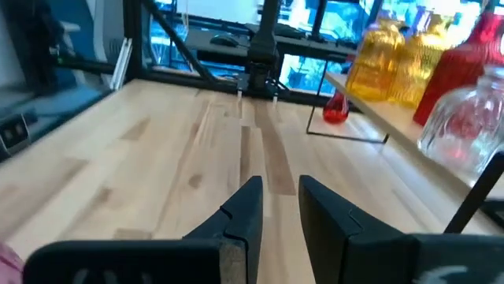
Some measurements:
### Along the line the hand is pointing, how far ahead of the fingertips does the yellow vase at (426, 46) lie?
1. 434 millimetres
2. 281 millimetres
2

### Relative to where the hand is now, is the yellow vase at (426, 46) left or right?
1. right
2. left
1

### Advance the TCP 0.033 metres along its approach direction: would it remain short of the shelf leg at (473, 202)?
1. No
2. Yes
2

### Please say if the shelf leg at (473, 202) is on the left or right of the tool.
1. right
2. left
1

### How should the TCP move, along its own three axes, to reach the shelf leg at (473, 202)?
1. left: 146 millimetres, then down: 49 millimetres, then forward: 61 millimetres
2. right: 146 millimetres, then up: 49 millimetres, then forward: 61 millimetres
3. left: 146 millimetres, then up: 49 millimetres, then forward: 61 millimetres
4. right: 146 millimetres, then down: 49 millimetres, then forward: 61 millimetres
4

